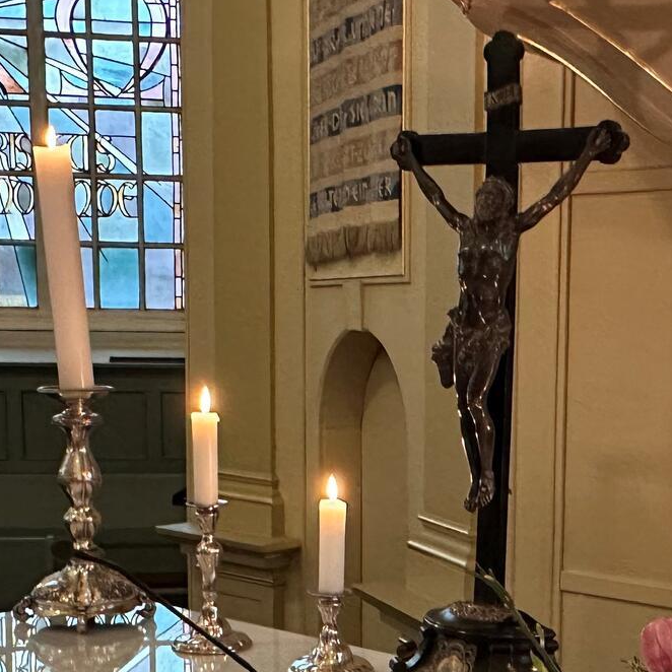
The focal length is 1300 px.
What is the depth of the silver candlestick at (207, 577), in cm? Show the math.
Opposite edges: (197, 503), (212, 654)
Real span ≈ 21.6 cm
Span in the image = √((212 - 197)² + (654 - 503)²) = 152 px
Distance = focal length × real span / span in the image = 1300 × 21.6 / 152 = 184.7 cm
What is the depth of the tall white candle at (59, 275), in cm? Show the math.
Opposite edges: (49, 129), (76, 390)
Real span ≈ 37.8 cm
Span in the image = √((76 - 49)² + (390 - 129)²) = 262 px
Distance = focal length × real span / span in the image = 1300 × 37.8 / 262 = 187.6 cm
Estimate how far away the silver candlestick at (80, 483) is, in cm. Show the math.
Opposite edges: (83, 387), (83, 630)
Real span ≈ 37.0 cm
Span in the image = 630 - 387 = 243 px
Distance = focal length × real span / span in the image = 1300 × 37.0 / 243 = 197.9 cm
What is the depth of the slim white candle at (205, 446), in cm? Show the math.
Opposite edges: (204, 385), (203, 506)
Real span ≈ 17.1 cm
Span in the image = √((204 - 203)² + (506 - 385)²) = 121 px
Distance = focal length × real span / span in the image = 1300 × 17.1 / 121 = 183.7 cm
